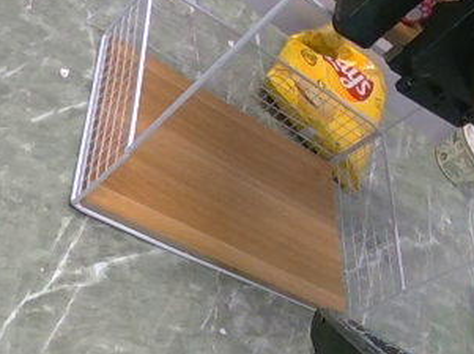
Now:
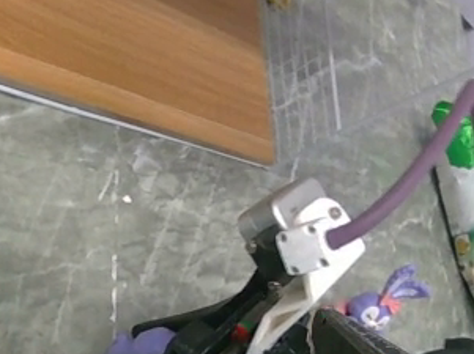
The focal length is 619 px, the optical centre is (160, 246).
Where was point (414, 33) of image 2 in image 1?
[469, 220]
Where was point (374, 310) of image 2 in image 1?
out of view
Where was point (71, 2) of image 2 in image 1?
[190, 174]
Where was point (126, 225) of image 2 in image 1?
[221, 353]
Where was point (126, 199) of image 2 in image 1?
[222, 331]
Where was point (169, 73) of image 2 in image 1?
[261, 234]
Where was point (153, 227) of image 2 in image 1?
out of view
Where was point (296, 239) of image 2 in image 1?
hidden
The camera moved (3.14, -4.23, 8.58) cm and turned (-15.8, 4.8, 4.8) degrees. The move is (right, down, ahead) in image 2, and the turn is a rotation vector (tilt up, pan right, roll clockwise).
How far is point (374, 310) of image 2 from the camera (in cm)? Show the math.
Match in image 1: out of view, so can't triangulate
Depth ≈ 49.9 cm
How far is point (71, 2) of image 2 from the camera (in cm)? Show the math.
Match in image 1: (190, 174)
Lens distortion: small
Corrected for the turn = (190, 174) rotated by (15.8, -4.8, -4.8) degrees = (124, -10)
Disparity in x = 124 - 71 = 53 px
Pixels from centre = 124 - 160 = -36 px
Depth = (focal length × move right - pixels from centre × move ahead) / disparity = (619 × 3.14 - (-36) × 8.58) / 53 = (1943.66 - (-308.88)) / 53 = 2252.54 / 53 = 42.5 cm
